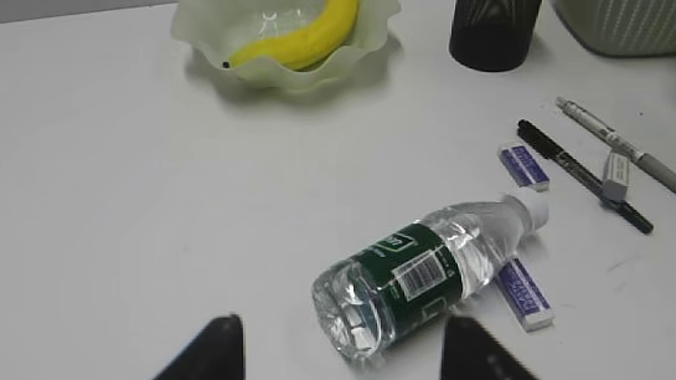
After a horizontal flip of this frame, like a selfie preview, where would the eraser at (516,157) appear: right or left?
left
In the camera view, is neither 'the gripper is right of the eraser' nor 'the eraser is left of the gripper' false?
no
